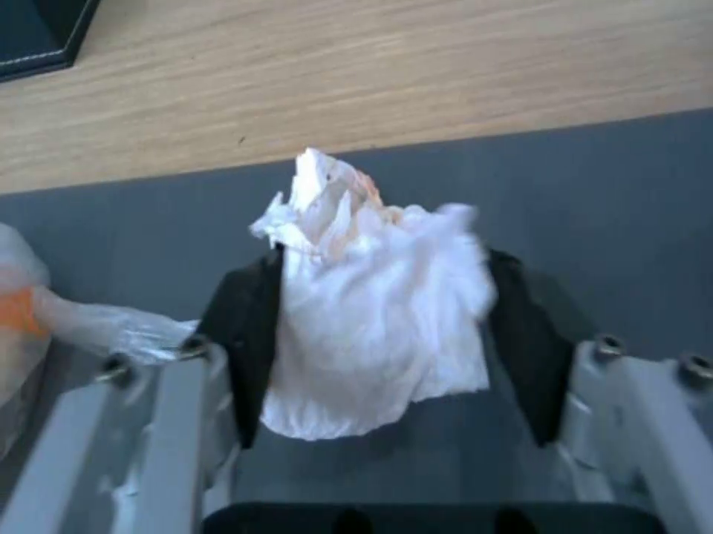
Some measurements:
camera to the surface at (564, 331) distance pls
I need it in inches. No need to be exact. 3 inches
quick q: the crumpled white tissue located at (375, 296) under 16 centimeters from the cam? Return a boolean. True
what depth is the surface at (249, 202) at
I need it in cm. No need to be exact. 18 centimeters
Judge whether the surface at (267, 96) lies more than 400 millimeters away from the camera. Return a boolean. False
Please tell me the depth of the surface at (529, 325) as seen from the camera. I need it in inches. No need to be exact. 4 inches
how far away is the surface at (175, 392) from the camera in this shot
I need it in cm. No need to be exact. 7 centimeters
